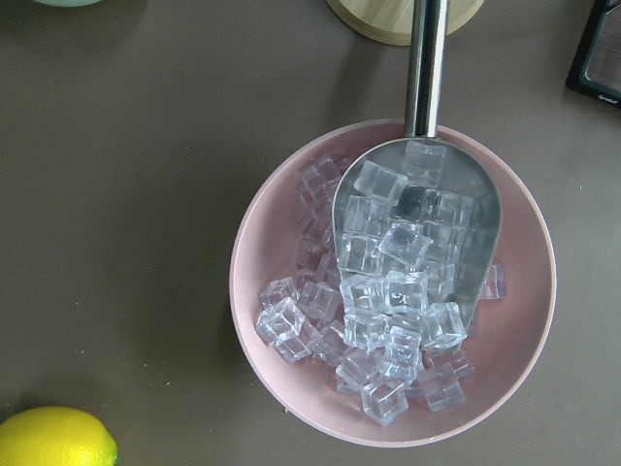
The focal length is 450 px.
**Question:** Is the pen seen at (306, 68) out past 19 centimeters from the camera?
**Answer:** I don't see the pen anywhere in the frame.

